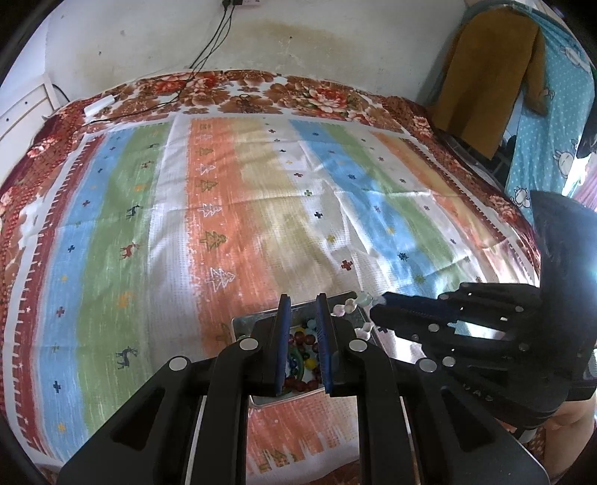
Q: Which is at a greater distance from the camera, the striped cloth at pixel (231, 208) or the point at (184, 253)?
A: striped cloth at pixel (231, 208)
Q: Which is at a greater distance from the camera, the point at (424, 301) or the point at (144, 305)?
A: point at (144, 305)
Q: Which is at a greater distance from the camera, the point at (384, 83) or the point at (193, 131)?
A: point at (384, 83)
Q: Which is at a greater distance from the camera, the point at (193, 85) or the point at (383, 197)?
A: point at (193, 85)
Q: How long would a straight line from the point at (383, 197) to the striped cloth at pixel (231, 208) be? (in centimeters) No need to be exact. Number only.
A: 34
